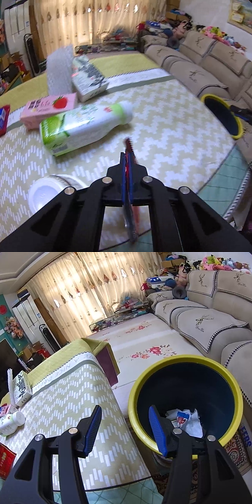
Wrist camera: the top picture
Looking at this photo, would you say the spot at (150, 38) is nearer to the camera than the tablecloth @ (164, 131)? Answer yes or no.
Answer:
no
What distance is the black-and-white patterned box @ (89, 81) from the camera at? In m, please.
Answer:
approx. 0.238 m
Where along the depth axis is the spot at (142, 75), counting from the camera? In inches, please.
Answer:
approx. 13.3 in
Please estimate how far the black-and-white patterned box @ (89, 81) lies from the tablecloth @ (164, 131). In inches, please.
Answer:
approx. 7.4 in
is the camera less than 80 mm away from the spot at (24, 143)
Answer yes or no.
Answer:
no
